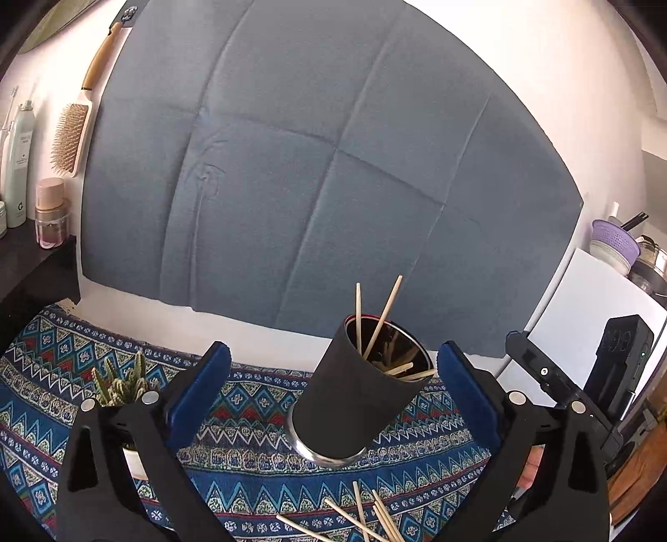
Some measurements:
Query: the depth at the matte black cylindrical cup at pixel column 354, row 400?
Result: around 8.2 inches
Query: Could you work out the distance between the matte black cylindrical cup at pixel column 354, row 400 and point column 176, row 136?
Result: around 14.9 inches
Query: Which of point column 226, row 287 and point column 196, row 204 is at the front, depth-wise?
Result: point column 196, row 204
